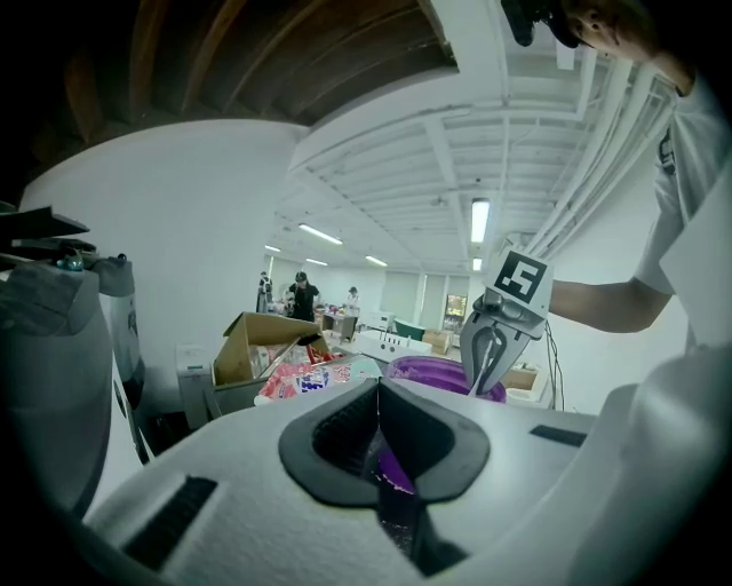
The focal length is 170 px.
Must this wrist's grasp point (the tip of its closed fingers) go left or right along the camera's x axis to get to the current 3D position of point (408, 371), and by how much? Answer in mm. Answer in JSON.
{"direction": "right", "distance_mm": 56}

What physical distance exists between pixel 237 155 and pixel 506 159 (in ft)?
6.661

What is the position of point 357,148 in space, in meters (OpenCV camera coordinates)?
(-0.143, -1.531, 1.519)

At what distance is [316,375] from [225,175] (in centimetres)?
131.6

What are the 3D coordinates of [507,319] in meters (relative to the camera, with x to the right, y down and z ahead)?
(0.180, 0.036, 0.193)

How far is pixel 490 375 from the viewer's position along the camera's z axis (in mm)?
189

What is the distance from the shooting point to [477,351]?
0.713 ft

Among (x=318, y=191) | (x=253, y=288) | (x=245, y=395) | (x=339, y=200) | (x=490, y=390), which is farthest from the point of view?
(x=339, y=200)

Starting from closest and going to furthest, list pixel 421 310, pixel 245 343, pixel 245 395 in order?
pixel 245 395
pixel 245 343
pixel 421 310

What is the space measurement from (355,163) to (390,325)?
429.3cm

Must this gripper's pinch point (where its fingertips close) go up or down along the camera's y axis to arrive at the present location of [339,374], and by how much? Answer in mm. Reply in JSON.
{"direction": "down", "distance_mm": 138}

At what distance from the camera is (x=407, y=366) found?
0.276 m

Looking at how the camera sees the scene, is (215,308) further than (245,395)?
Yes

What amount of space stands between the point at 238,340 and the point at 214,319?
0.528 meters

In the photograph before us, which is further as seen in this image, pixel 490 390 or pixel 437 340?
pixel 437 340

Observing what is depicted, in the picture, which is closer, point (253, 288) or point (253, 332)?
point (253, 332)

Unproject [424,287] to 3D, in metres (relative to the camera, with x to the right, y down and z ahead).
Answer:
(1.464, -0.128, 4.572)

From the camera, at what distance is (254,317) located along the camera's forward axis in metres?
0.751

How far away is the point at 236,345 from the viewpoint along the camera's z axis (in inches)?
25.54

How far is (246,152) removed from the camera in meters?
0.850

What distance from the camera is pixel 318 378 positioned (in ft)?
1.201

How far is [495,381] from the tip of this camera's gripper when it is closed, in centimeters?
18.1

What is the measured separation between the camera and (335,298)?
5136 mm

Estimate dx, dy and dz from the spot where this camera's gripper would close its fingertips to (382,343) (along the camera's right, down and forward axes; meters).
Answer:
(0.212, 0.915, 3.067)

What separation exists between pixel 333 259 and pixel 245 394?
15.909 ft

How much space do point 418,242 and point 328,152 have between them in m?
2.965

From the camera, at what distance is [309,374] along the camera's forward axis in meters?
0.381
